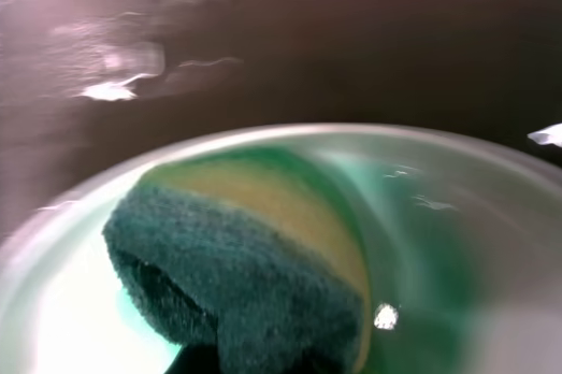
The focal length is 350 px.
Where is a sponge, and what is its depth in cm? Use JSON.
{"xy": [230, 232], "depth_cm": 7.0}
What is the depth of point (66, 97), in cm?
8.2
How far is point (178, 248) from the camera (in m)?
0.072
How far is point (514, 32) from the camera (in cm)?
7.7
